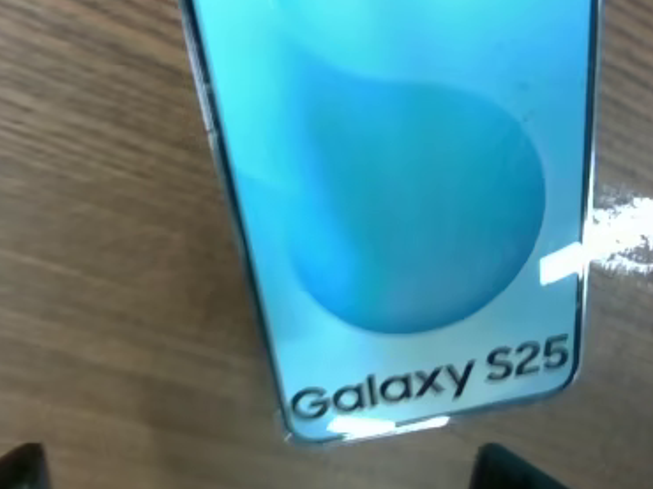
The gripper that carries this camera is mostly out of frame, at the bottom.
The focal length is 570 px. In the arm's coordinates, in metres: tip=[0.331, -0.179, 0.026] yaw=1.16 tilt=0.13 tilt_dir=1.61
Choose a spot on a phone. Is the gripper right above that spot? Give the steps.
Phone: at (394, 66)
Where the gripper would land: (244, 357)
Gap right in the image: about 0.025 m
Gap up in the image: about 0.062 m
Image right, in the arm's axes = (cos(yaw), sin(yaw)) = (cos(1.16), sin(1.16)) = (0.399, 0.917)
Image up, in the arm's axes = (-sin(yaw), cos(yaw)) = (-0.917, 0.399)
Move = gap right * image right + gap up * image up = 0.025 * (0.399, 0.917) + 0.062 * (-0.917, 0.399) = (-0.047, 0.048) m
New position = tip + move = (0.331, -0.179) + (-0.047, 0.048) = (0.284, -0.131) m
Distance to move = sqrt((-0.047)^2 + 0.048^2) = 0.067 m
Lined up (within 0.02 m)? 0.067 >= 0.02, so no
